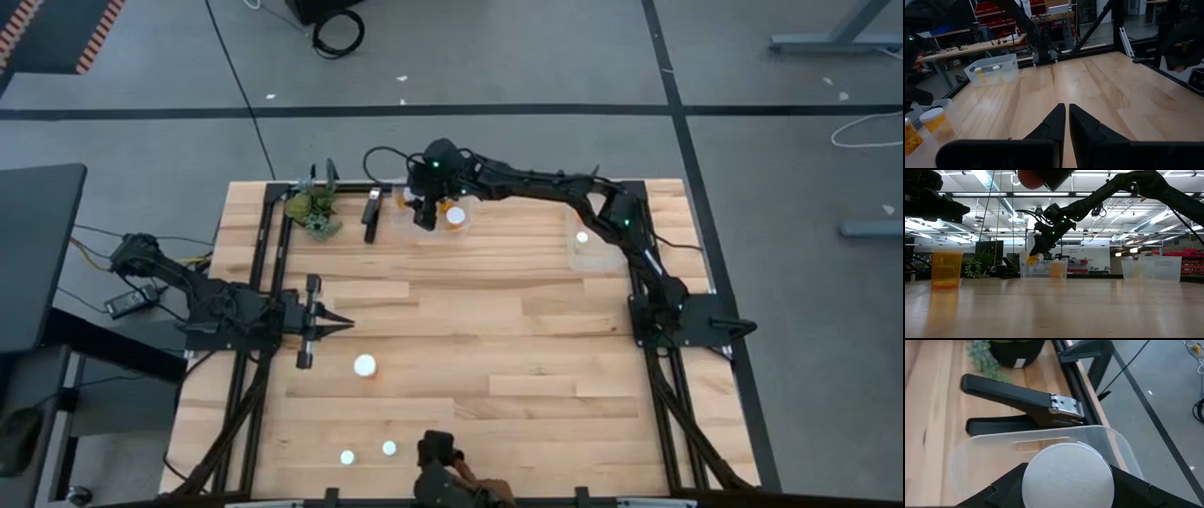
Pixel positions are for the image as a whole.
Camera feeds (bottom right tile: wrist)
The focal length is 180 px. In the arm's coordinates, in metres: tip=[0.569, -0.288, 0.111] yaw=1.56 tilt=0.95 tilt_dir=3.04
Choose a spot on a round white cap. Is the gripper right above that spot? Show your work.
Round white cap: pixel (1067, 487)
Spot straight below the gripper: (1068, 469)
Offset right in the picture ≈ -0.005 m
Offset up in the picture ≈ -0.017 m
Picture right, in the arm's axes = (cos(yaw), sin(yaw)) = (cos(1.56), sin(1.56)) = (0.011, 1.000)
Picture up, in the arm's axes = (-sin(yaw), cos(yaw)) = (-1.000, 0.011)
Move = offset right × picture right + offset up × picture up = -0.005 × (0.011, 1.000) + (-0.017) × (-1.000, 0.011) = (0.017, -0.005) m
New position = tip + move = (0.569, -0.288) + (0.017, -0.005) = (0.586, -0.293) m
Length of the move = √(0.017² + (-0.005)²) = 0.018 m
Lined up (within 0.02 m)? 0.018 < 0.02, so yes
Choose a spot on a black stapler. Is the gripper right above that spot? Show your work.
Black stapler: pixel (1018, 397)
Spot straight below the gripper: (1068, 469)
Offset right in the picture ≈ -0.040 m
Offset up in the picture ≈ 0.085 m
Picture right, in the arm's axes = (cos(yaw), sin(yaw)) = (cos(1.56), sin(1.56)) = (0.011, 1.000)
Picture up, in the arm's axes = (-sin(yaw), cos(yaw)) = (-1.000, 0.011)
Move = offset right × picture right + offset up × picture up = -0.040 × (0.011, 1.000) + 0.085 × (-1.000, 0.011) = (-0.085, -0.039) m
New position = tip + move = (0.569, -0.288) + (-0.085, -0.039) = (0.484, -0.327) m
Length of the move = √((-0.085)² + (-0.039)²) = 0.094 m
Lined up (within 0.02 m)? 0.094 ≥ 0.02, so no
